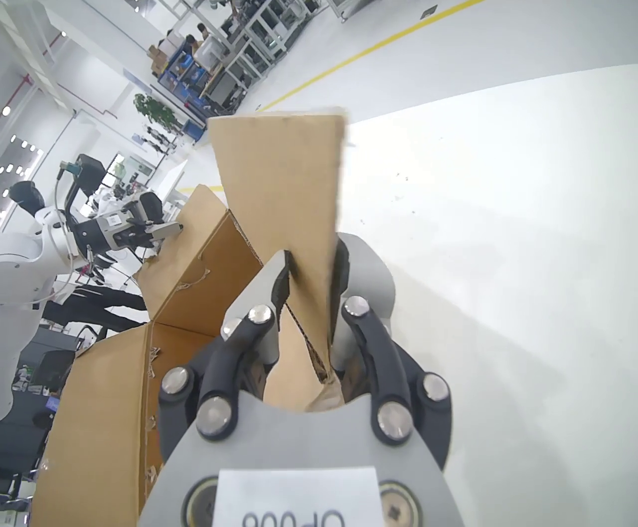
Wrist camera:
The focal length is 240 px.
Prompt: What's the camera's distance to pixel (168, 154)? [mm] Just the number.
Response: 5703

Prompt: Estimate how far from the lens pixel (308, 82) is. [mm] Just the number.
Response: 2731

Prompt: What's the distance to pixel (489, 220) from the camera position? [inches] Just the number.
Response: 10.0

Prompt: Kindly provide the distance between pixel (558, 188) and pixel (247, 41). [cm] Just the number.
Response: 554.7

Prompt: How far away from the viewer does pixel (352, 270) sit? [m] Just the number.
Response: 0.098

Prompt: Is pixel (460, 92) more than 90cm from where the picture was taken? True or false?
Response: true

